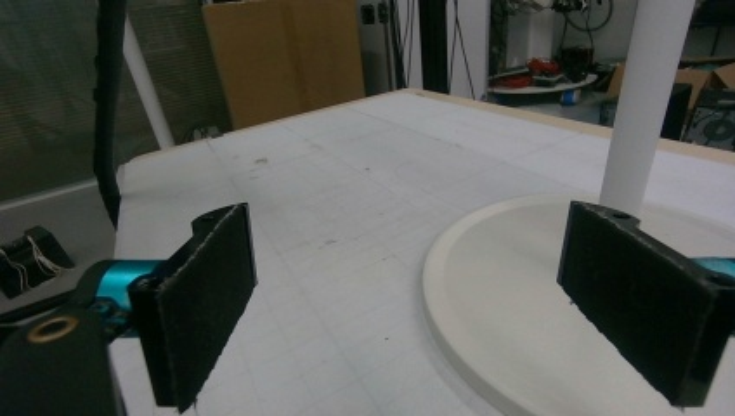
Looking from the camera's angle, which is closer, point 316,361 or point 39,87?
point 316,361

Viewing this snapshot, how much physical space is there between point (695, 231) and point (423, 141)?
11.91 inches

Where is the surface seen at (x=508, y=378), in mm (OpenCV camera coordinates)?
(63, 76, 167)

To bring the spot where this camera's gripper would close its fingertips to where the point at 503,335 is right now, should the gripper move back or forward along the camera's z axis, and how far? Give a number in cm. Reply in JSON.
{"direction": "forward", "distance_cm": 7.6}

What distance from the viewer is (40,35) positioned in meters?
2.076

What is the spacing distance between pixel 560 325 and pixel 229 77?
5.973 ft

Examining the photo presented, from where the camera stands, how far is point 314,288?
0.838ft

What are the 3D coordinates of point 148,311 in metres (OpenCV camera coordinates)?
(-0.037, 0.018, 0.064)

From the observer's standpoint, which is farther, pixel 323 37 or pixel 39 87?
pixel 39 87

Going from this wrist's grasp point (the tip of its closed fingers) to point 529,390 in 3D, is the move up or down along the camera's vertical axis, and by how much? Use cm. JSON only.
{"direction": "down", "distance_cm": 7.2}

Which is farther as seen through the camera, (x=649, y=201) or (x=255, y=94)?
(x=255, y=94)

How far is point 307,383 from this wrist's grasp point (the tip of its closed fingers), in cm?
12.0

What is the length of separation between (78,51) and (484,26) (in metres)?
2.280

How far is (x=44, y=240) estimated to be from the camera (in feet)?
5.076

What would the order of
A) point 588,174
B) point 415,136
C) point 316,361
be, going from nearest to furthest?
point 316,361 → point 588,174 → point 415,136

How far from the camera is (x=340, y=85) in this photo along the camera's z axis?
77.37 inches

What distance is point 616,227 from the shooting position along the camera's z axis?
0.269 feet

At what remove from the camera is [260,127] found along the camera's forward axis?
0.651 m

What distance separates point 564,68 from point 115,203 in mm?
3530

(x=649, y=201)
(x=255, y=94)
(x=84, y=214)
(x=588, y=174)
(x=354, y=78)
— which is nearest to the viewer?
(x=649, y=201)

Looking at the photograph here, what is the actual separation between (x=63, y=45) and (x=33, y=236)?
125.3 centimetres

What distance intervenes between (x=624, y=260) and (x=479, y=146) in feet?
1.272

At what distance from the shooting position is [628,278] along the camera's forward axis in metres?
0.078

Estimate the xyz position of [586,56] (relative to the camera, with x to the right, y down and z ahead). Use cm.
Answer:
(182.7, -125.7, 310.8)

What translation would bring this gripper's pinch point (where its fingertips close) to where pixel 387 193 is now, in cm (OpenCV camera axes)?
(1.1, -2.0, 25.6)

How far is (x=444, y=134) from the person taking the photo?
50.3 centimetres

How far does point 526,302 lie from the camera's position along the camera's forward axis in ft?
0.676
